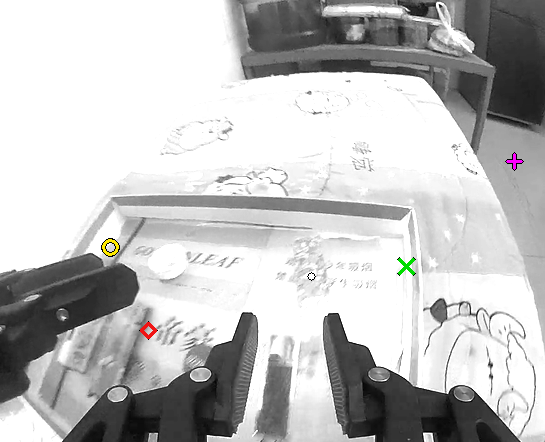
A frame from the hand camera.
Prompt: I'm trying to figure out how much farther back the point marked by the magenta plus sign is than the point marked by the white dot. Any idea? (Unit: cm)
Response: ~87.4 centimetres

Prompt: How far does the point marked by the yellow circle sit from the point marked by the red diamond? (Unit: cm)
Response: ~12.6 centimetres

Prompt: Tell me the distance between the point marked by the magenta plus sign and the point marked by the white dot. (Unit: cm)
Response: ~156.5 centimetres

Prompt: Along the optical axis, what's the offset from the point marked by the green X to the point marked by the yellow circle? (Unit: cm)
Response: ~8.7 centimetres

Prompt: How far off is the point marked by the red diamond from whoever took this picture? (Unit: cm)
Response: ~18.7 centimetres

